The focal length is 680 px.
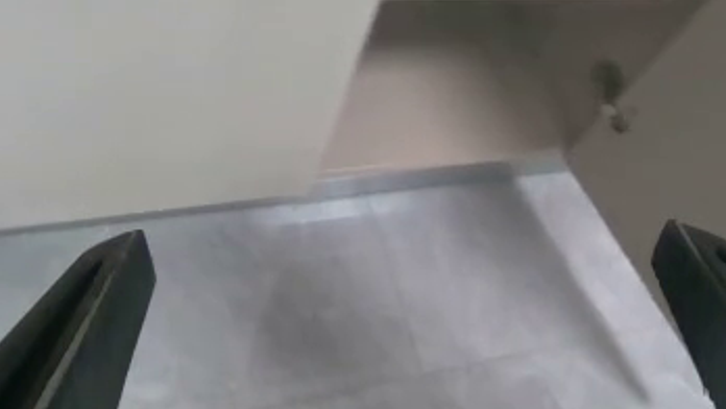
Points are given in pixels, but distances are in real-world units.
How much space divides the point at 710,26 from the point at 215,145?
0.503 metres

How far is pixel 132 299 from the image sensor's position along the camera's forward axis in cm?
11.8

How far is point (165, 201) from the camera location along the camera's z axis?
68.4cm

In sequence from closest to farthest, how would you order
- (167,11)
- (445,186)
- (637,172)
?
1. (167,11)
2. (637,172)
3. (445,186)

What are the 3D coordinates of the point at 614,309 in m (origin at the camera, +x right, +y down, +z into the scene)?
(0.358, 0.151, 0.958)

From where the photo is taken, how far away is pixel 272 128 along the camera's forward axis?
0.641 m

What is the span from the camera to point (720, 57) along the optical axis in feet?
2.287

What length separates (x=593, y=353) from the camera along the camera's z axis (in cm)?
91.4

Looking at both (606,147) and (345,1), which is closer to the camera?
(345,1)

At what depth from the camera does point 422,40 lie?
2.988ft

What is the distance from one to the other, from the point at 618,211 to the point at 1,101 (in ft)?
2.248

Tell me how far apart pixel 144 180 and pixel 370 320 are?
0.339 m

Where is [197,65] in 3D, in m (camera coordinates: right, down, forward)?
(-0.128, -0.105, 0.535)

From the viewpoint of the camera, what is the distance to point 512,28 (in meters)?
0.968

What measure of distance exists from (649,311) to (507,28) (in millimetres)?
451

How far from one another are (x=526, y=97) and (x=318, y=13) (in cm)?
46.7

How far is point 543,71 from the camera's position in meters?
0.932

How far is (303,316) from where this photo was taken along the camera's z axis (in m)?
0.823

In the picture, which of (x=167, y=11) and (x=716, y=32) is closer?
(x=167, y=11)

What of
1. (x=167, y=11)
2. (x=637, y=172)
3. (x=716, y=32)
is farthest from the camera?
(x=637, y=172)

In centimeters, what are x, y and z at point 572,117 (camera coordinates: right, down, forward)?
(27.0, -11.0, 89.3)

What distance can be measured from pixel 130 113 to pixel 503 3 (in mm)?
611
